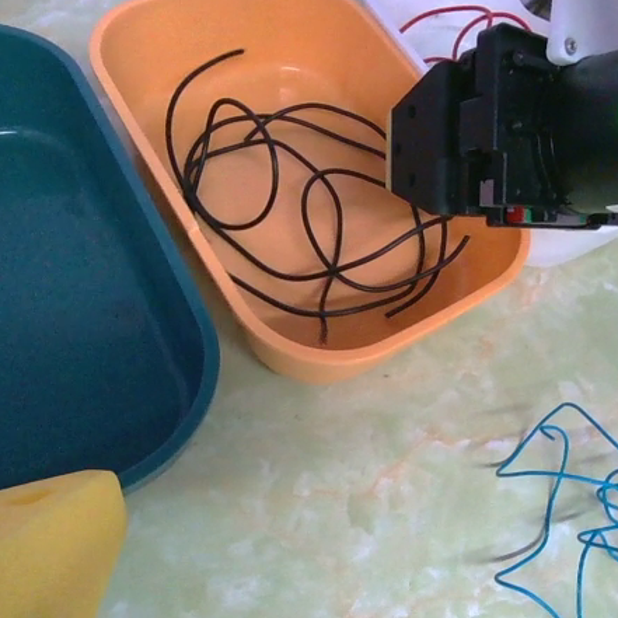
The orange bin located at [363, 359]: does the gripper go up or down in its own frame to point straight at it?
Down.
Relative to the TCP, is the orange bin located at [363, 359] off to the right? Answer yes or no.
No.
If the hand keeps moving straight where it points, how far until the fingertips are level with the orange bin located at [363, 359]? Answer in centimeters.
12.7 cm.
